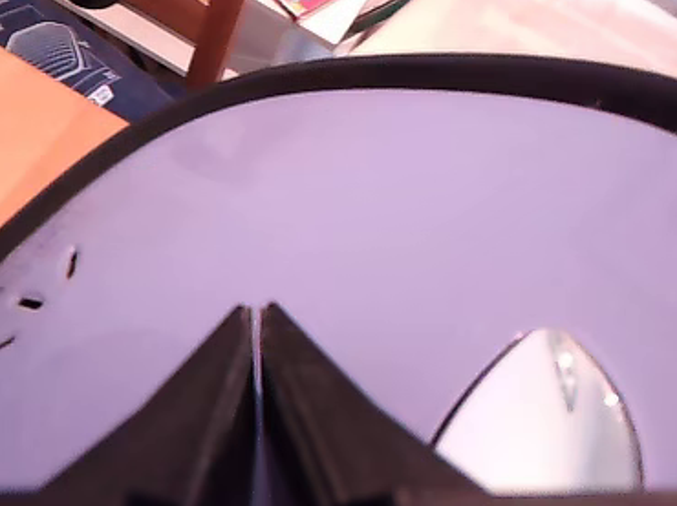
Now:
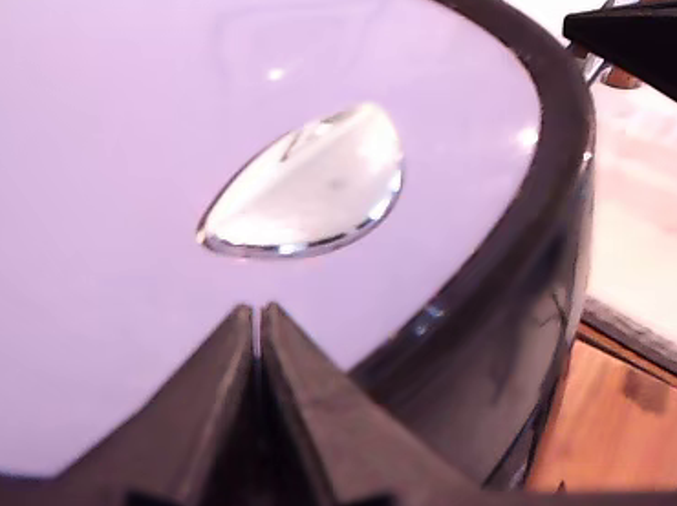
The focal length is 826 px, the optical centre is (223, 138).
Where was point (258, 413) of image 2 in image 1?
on the gripper
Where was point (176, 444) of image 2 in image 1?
on the gripper
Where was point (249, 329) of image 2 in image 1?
on the gripper
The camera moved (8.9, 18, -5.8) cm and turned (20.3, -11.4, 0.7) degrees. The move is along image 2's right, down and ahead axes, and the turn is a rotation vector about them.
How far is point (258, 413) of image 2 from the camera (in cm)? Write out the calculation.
Match in image 1: it moves with the camera, so can't triangulate
Estimated depth ≈ 11.8 cm
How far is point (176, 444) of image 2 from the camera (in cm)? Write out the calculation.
Match in image 1: it moves with the camera, so can't triangulate
Estimated depth ≈ 8.8 cm
